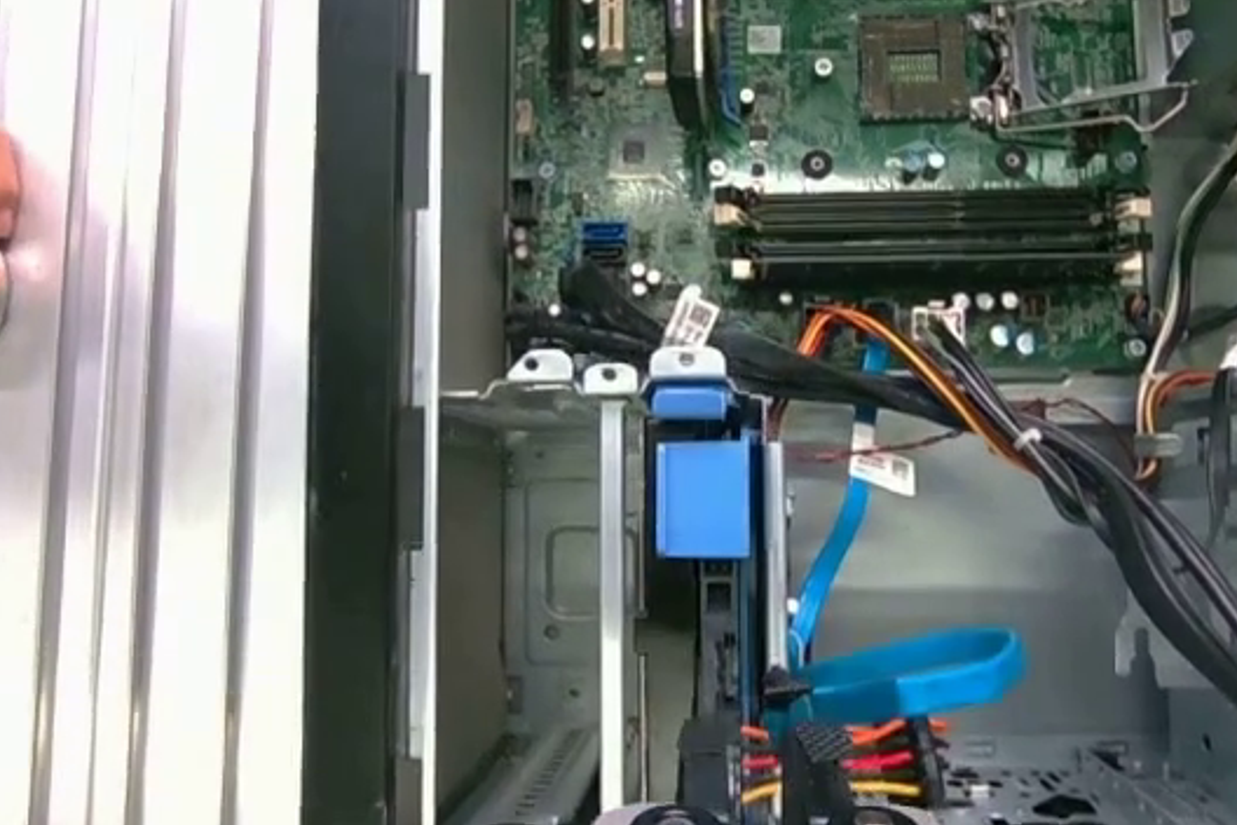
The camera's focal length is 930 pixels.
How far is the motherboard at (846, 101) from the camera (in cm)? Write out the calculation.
Actual size ~ 23.7 cm
Endpoints: (514, 101), (1132, 101)
Apparent size = 1132 - 514 = 618 px
Depth = focal length * actual size / apparent size = 930 * 23.7 / 618 = 35.7 cm
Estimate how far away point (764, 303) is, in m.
0.358
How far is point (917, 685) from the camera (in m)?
0.216
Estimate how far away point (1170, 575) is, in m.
0.249
